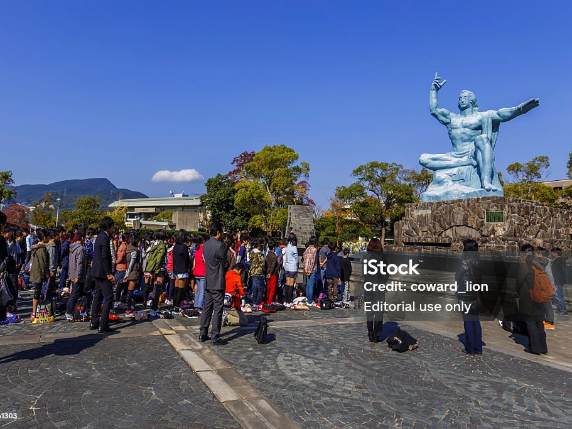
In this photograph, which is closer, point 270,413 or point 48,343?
point 270,413

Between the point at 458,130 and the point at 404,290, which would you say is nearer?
the point at 404,290

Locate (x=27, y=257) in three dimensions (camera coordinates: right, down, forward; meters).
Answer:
(-7.09, 1.19, 11.06)

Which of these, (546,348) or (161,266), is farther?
(161,266)

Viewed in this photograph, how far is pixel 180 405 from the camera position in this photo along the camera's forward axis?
159 inches

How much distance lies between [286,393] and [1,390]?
299 centimetres

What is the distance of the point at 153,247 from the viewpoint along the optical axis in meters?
9.23

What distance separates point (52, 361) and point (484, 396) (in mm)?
5307

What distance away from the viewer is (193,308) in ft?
28.6

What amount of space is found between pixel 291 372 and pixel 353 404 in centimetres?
113

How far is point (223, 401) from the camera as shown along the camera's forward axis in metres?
4.13

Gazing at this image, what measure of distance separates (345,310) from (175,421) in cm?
651

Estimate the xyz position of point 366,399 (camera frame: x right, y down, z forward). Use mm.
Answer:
(873, 2005, 4324)

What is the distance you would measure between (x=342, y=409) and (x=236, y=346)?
2.59 meters

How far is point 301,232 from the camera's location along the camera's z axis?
27.8 m

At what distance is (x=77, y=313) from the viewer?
750 centimetres

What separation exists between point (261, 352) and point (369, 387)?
1871 millimetres

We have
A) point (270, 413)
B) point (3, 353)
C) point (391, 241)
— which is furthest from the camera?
point (391, 241)

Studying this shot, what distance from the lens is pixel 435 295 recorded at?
924cm

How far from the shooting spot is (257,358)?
5.64 meters

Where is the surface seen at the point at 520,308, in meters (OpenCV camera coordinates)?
(3.81, 1.53, 6.44)

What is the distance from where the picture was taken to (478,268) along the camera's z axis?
6133 mm

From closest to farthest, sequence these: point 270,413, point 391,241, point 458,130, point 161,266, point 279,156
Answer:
point 270,413
point 161,266
point 458,130
point 279,156
point 391,241
